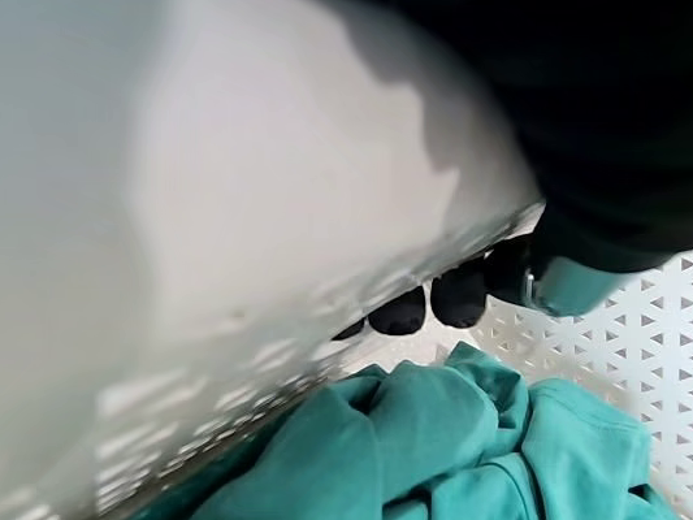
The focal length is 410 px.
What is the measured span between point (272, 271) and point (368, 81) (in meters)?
0.026

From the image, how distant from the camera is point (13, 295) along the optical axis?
3.6cm

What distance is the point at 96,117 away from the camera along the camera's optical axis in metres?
0.036

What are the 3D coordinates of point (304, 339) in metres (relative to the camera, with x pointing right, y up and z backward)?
(-0.008, -0.016, -0.080)

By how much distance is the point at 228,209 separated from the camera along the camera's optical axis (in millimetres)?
45

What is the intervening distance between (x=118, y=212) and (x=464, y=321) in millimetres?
108

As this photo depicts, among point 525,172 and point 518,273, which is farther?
point 518,273

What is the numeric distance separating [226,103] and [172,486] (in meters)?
0.108

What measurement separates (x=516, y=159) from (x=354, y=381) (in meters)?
0.082

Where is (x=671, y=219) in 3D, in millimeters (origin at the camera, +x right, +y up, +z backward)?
(53, 7, -64)

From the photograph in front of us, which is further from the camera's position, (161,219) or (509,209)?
(509,209)

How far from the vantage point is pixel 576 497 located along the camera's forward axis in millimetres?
123

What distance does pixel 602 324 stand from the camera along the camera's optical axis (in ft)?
0.701

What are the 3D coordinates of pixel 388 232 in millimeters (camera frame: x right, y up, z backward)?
(6, 4, -61)

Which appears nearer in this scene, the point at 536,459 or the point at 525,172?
the point at 525,172

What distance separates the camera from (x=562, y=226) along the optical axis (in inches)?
3.15

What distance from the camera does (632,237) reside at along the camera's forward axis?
2.78 inches

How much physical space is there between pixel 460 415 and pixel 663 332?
14.8cm

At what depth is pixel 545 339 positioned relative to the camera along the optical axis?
24.6cm

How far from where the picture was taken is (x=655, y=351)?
19.7 cm

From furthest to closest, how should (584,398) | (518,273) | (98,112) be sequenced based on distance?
1. (584,398)
2. (518,273)
3. (98,112)

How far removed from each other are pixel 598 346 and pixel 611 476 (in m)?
0.106

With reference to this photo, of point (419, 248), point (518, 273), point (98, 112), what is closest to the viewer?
point (98, 112)
